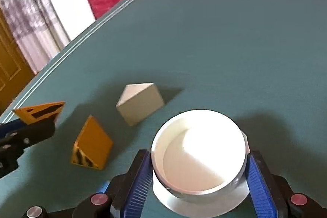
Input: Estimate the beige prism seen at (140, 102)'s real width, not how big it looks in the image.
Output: 41 millimetres
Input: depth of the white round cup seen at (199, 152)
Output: 113 millimetres
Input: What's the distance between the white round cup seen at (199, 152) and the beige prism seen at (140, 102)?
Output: 102 millimetres
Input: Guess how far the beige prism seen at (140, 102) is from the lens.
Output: 199 millimetres
